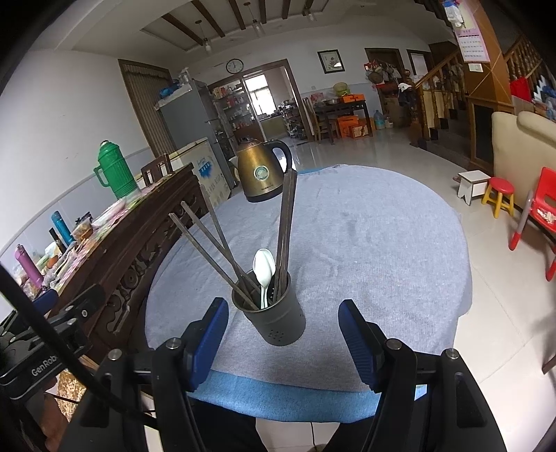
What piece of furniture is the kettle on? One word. Table
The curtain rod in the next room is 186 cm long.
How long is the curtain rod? The curtain rod is 186 cm long.
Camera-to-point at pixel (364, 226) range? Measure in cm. 46.2
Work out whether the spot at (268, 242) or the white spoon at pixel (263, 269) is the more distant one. spot at (268, 242)
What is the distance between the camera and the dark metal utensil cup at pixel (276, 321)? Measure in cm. 25.8
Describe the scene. A dark utensil holder with several long utensils and a metallic kettle sit on a table covered with a pale cloth edged in blue. Black gripper fingers are visible at the bottom of the view. Behind the table is a home interior with a dark carved sideboard, shelves, a staircase and red seats.
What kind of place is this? It is the inside of a home, with a dining table and a staircase.
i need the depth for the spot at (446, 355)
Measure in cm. 6.1
